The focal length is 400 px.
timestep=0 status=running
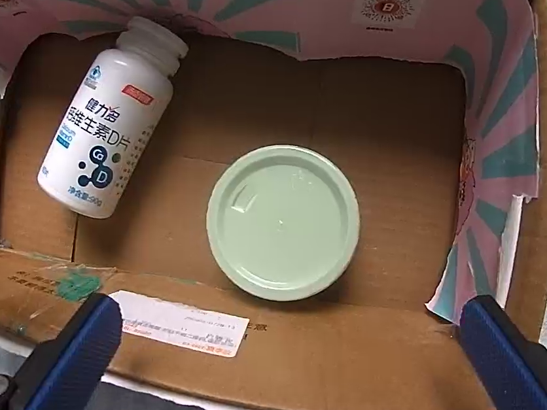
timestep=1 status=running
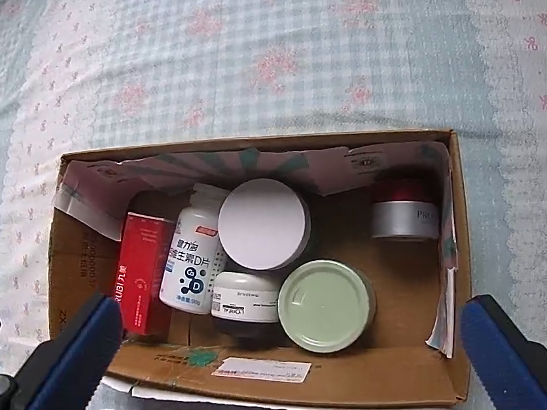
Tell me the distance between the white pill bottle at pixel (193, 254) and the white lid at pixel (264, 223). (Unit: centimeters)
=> 6.5 cm
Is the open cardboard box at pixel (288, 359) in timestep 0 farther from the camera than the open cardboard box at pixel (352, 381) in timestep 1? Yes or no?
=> no
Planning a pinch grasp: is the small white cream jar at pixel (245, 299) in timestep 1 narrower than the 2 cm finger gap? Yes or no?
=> no
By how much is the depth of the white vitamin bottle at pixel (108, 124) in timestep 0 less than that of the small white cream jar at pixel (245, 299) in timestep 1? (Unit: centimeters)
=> 10.1 cm
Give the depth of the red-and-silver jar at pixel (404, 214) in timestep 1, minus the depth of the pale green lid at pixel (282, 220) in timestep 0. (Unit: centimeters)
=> 9.5 cm
